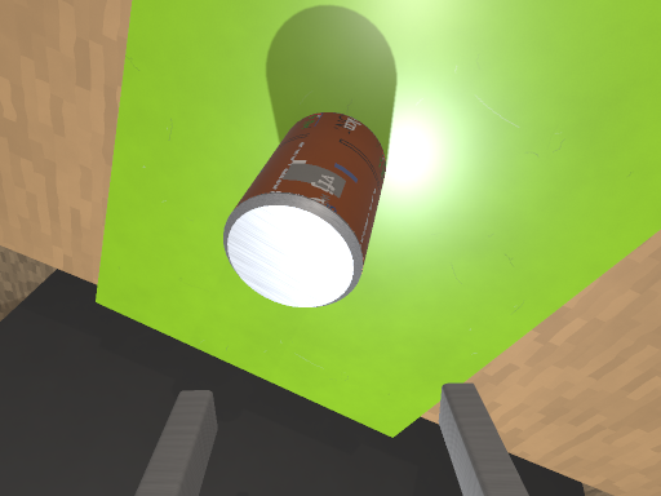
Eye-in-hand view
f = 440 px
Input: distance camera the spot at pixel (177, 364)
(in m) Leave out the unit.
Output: 0.706
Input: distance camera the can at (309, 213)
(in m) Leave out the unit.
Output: 0.202
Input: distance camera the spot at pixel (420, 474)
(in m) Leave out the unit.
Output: 0.716
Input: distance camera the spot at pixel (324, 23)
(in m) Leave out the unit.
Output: 0.254
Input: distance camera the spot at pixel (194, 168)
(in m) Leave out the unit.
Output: 0.335
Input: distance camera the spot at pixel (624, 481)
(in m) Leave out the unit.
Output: 0.465
